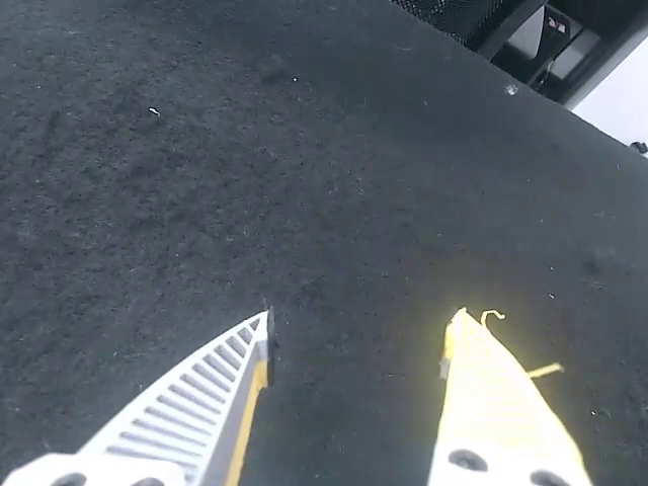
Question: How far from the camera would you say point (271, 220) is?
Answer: 230 mm

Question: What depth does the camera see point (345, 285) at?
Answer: 224 mm

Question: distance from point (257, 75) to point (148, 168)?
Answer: 101 mm

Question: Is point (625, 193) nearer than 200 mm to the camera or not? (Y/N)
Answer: N

